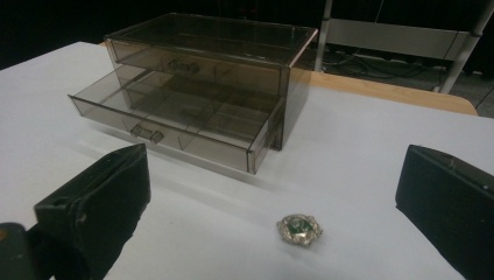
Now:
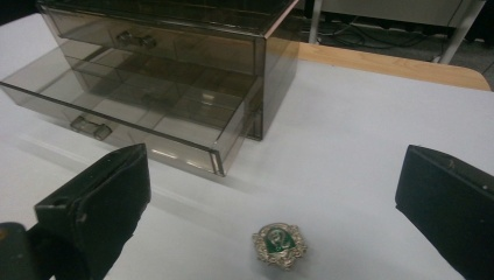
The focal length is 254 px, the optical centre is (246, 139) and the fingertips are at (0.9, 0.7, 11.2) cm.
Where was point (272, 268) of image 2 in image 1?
[293, 247]
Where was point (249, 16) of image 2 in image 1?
[274, 50]
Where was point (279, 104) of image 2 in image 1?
[294, 122]
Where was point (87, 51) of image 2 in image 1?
[135, 73]
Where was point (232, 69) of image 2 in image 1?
[260, 90]
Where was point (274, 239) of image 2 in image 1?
[295, 225]
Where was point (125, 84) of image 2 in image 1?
[167, 102]
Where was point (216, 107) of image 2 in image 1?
[244, 122]
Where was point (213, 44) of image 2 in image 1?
[242, 71]
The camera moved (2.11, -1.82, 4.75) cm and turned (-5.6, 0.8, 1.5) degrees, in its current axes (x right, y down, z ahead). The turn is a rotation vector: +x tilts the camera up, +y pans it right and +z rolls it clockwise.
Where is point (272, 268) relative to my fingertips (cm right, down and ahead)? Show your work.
Match in image 1: (293, 247)
Lens distortion: small
With the camera's turn undone = (293, 247) rotated by (5.6, -0.8, -1.5) degrees = (290, 217)
Parallax in y = 217 - 268 = -51 px
Pixels from centre = 217 - 139 = 78 px
Depth = (focal length · move down - pixels from centre · move ahead) / parallax = (254 · (-1.82) - 78 · 4.75) / (-51) = (-462.28 - 370.5) / (-51) = -832.78 / (-51) = 16.3 cm
Right of the camera = (x - centre x) · depth / focal length = (272 - 246) · 16.3 / 254 = 1.7 cm
Down from the camera = (y - centre y) · depth / focal length = (268 - 139) · 16.3 / 254 = 8.3 cm
Offset = (right, down, depth) - fingertips = (1.7, 8.3, 16.3) - (0.9, 0.7, 11.2) = (0.8, 7.6, 5.1) cm
Between the fingers? no
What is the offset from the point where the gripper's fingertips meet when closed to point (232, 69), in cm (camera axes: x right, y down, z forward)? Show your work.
Match in image 1: (260, 90)
Lens distortion: small
With the camera's turn undone = (260, 90) rotated by (5.6, -0.8, -1.5) degrees = (255, 63)
Parallax in x = 255 - 232 = 23 px
Pixels from centre = 255 - 246 = 9 px
Depth = (focal length · move right - pixels from centre · move ahead) / parallax = (254 · 2.11 - 9 · 4.75) / 23 = (535.94 - 42.75) / 23 = 493.19 / 23 = 21.4 cm
Right of the camera = (x - centre x) · depth / focal length = (232 - 246) · 21.4 / 254 = -1.2 cm
Down from the camera = (y - centre y) · depth / focal length = (69 - 139) · 21.4 / 254 = -5.9 cm
Offset = (right, down, depth) - fingertips = (-1.2, -5.9, 21.4) - (0.9, 0.7, 11.2) = (-2.1, -6.6, 10.2) cm
Between the fingers? no
